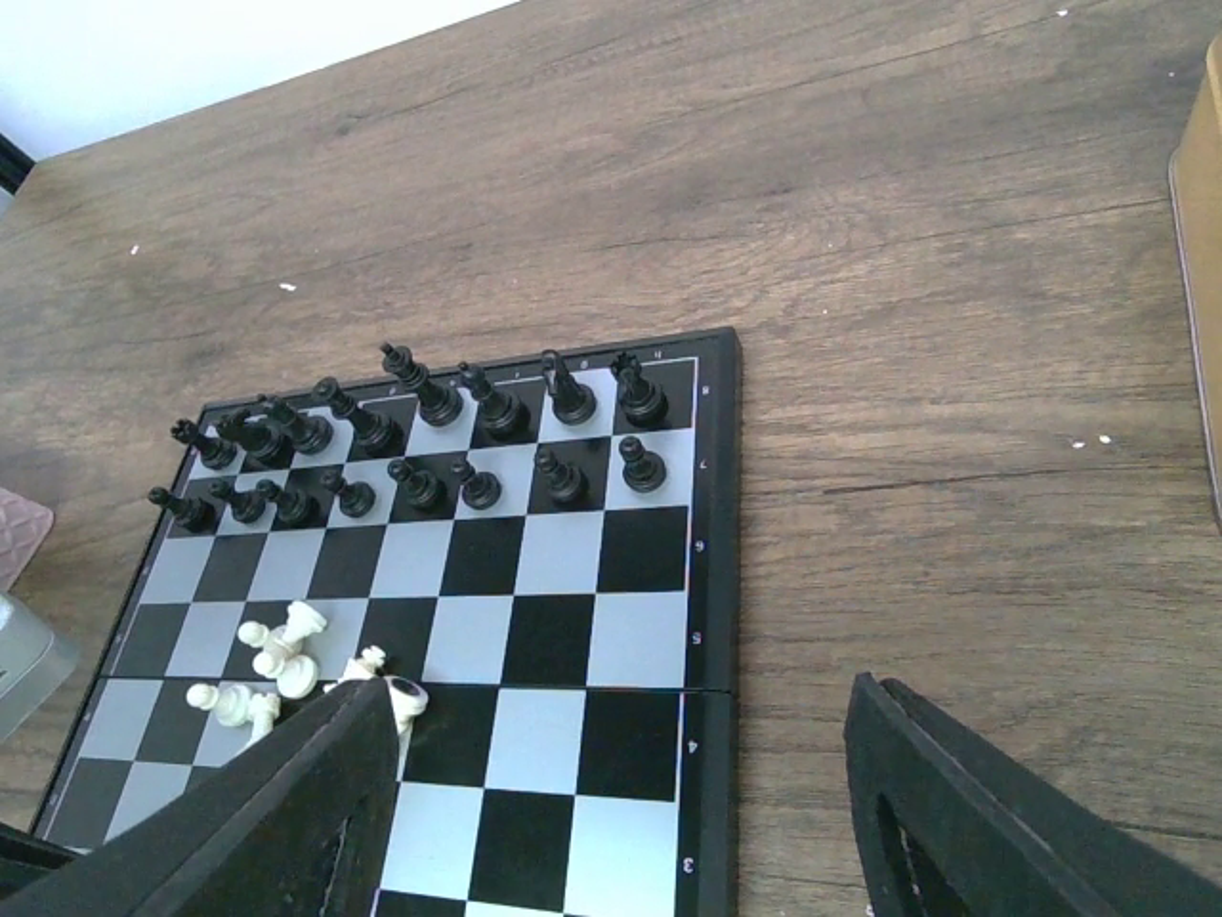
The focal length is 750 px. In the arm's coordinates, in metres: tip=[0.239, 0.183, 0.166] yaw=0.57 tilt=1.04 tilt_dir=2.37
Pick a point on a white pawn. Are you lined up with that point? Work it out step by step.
White pawn: at (226, 702)
Where the gripper would land if lowered vertically: (802, 838)
Offset right in the picture ≈ -0.207 m
Offset up in the picture ≈ 0.048 m
Picture right, in the arm's axes = (cos(yaw), sin(yaw)) = (cos(0.57), sin(0.57)) = (0.842, 0.540)
Picture up, in the arm's axes = (-sin(yaw), cos(yaw)) = (-0.540, 0.842)
Move = offset right × picture right + offset up × picture up = -0.207 × (0.842, 0.540) + 0.048 × (-0.540, 0.842) = (-0.200, -0.071) m
Goal = tip + move = (0.239, 0.183) + (-0.200, -0.071) = (0.039, 0.112) m
Length of the move = √((-0.200)² + (-0.071)²) = 0.212 m
Lined up (within 0.02 m)? 0.212 ≥ 0.02, so no
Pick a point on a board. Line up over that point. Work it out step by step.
Board: at (566, 635)
Where the gripper would land if lowered vertically: (802, 838)
Offset right in the picture ≈ -0.069 m
Offset up in the picture ≈ 0.063 m
Picture right, in the arm's axes = (cos(yaw), sin(yaw)) = (cos(0.57), sin(0.57)) = (0.842, 0.540)
Picture up, in the arm's axes = (-sin(yaw), cos(yaw)) = (-0.540, 0.842)
Move = offset right × picture right + offset up × picture up = -0.069 × (0.842, 0.540) + 0.063 × (-0.540, 0.842) = (-0.092, 0.016) m
Goal = tip + move = (0.239, 0.183) + (-0.092, 0.016) = (0.147, 0.199) m
Length of the move = √((-0.092)² + 0.016²) = 0.093 m
Lined up to begin with (within 0.02 m)? 0.093 ≥ 0.02, so no
